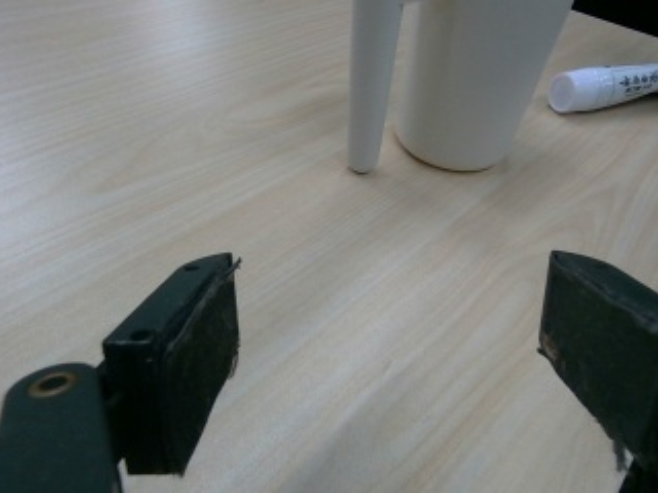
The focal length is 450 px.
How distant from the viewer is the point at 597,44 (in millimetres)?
411

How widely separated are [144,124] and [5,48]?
0.147m

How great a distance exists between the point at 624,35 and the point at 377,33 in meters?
0.388

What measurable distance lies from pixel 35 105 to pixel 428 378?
0.272m

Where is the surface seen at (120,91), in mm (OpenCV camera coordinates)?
(-133, -99, 291)

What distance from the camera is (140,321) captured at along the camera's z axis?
71 mm

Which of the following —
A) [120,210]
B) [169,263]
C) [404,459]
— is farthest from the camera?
[120,210]

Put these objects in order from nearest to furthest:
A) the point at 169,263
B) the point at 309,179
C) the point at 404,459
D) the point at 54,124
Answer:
the point at 404,459 → the point at 169,263 → the point at 309,179 → the point at 54,124

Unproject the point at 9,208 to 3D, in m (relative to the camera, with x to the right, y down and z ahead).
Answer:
(-0.145, -0.017, 0.209)

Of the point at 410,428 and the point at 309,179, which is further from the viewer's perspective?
the point at 309,179

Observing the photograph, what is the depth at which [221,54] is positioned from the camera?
340 mm

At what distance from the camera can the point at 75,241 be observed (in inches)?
7.79

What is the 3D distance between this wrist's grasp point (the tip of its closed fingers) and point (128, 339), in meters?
0.065

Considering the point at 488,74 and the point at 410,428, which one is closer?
the point at 410,428

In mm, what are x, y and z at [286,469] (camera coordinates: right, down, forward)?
(-13, 68, 137)

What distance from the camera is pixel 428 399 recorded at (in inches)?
6.10

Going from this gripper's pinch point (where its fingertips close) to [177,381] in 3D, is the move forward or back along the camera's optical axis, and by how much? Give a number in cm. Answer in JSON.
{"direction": "back", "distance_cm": 4.1}

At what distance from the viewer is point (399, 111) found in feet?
0.831

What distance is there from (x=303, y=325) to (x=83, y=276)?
0.302 ft

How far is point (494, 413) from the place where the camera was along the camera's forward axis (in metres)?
0.153

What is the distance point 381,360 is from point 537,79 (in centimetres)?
16.2

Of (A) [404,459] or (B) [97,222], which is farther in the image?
(B) [97,222]

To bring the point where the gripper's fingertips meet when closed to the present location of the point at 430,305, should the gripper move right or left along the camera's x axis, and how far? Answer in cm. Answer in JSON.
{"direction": "right", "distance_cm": 2.6}

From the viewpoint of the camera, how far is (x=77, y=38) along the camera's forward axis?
13.47 inches

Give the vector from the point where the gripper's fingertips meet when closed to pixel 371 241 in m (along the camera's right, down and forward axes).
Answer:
(0.003, -0.009, 0.096)

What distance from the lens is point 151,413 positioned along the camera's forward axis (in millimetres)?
68
